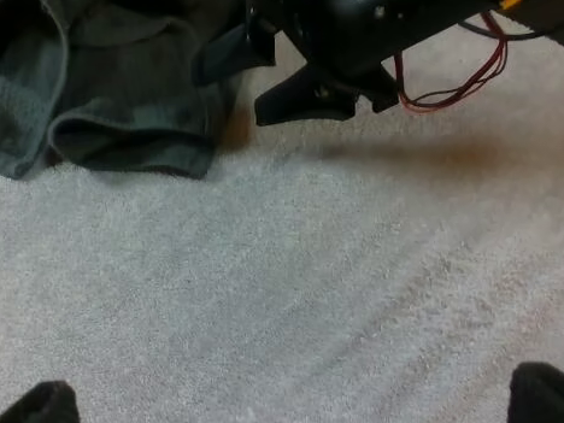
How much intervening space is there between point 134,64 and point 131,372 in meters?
0.246

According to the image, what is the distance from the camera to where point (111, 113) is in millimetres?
516

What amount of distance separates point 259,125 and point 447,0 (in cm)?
19.1

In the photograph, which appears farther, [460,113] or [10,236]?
[460,113]

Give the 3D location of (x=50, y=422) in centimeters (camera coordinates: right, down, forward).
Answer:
(-2.8, 2.6, 8.9)

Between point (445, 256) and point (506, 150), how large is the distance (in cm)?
11.9

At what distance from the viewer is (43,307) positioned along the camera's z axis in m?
0.441

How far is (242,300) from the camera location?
0.457m

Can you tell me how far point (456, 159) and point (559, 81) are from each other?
5.48 inches

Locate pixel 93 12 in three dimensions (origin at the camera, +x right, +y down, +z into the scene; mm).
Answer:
(-143, -150, 562)

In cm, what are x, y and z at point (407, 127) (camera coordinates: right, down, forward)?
(9.6, -6.4, 57.0)

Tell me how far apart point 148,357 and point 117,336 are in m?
0.024

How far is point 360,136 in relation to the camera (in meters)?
0.560

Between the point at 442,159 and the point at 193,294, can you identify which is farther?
the point at 442,159

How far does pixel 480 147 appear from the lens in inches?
22.18

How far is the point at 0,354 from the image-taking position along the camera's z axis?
0.419 m

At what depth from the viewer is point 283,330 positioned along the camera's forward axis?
17.55 inches

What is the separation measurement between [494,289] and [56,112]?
1.064 feet

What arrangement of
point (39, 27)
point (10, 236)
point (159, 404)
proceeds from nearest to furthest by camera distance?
point (159, 404) → point (10, 236) → point (39, 27)

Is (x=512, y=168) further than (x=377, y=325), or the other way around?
(x=512, y=168)

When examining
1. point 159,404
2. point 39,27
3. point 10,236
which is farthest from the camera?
point 39,27

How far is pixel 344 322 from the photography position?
454 millimetres

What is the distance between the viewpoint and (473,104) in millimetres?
594
